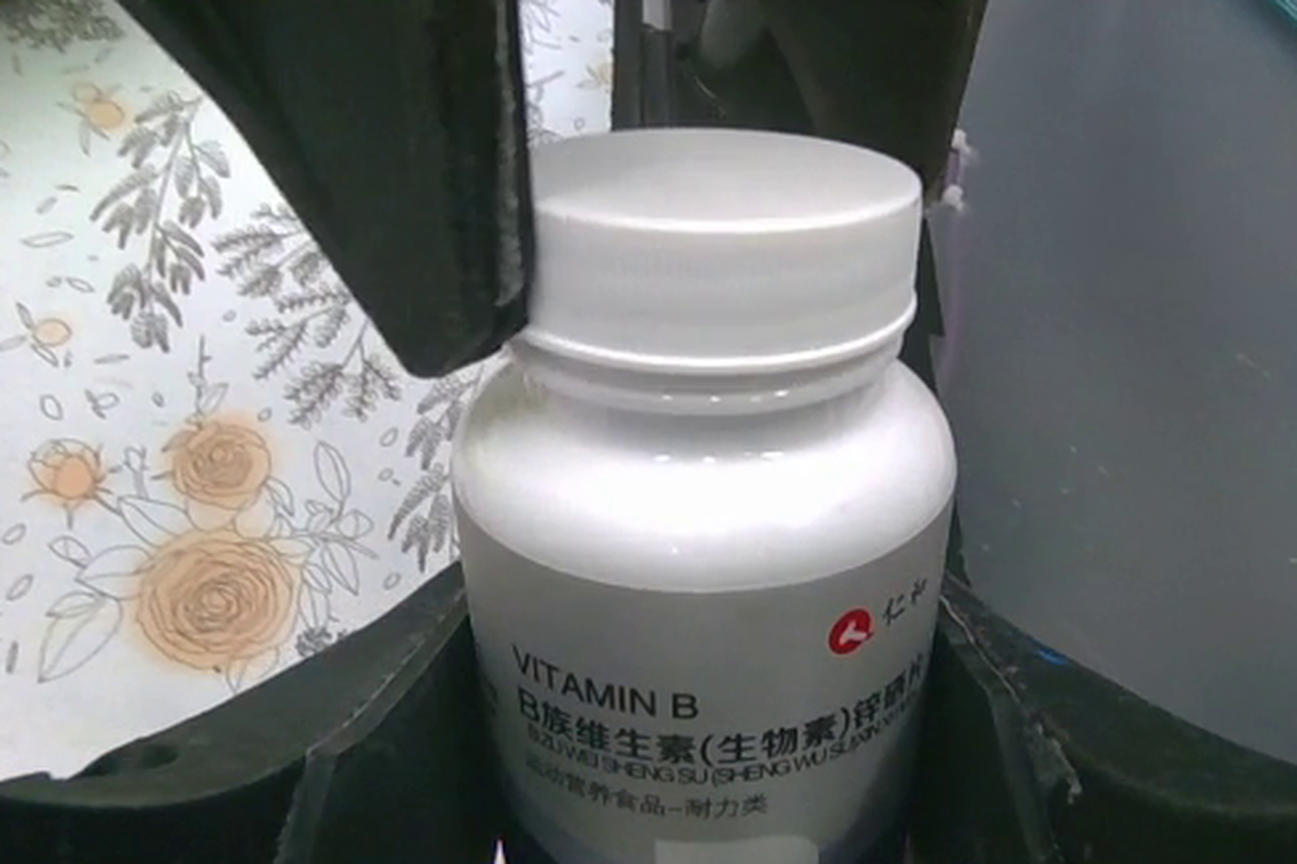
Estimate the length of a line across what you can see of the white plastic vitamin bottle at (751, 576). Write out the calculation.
True span ≈ 4.5 cm
Opposite edges: (466, 576), (939, 576)
Span in the image = 939 - 466 = 473 px
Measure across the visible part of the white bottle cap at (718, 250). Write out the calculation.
True span ≈ 3.2 cm
Opposite edges: (537, 241), (914, 261)
Span in the image = √((914 - 537)² + (261 - 241)²) = 378 px
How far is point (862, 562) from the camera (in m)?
0.088
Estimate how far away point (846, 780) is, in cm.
10.0
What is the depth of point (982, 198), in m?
0.478
